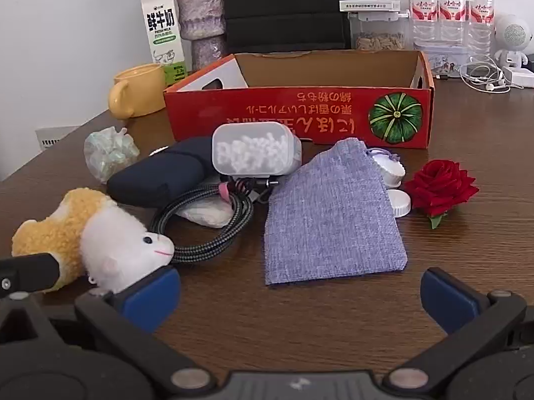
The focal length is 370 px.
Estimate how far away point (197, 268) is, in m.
0.266
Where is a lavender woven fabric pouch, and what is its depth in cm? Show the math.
Position in the image: (329, 223)
Edges: (268, 215), (389, 203)
Size in pixels = √((389 − 268)² + (215 − 203)²) = 122 px
Real size ≈ 9.3 cm
Depth = focal length × real size ÷ size in pixels = 370 × 9.3 ÷ 122 = 28.2 cm
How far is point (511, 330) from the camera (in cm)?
7.1
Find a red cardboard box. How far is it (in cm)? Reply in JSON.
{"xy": [329, 95], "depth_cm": 39.3}
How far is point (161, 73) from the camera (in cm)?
61.1
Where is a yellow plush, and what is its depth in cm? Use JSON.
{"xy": [55, 235], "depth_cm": 23.1}
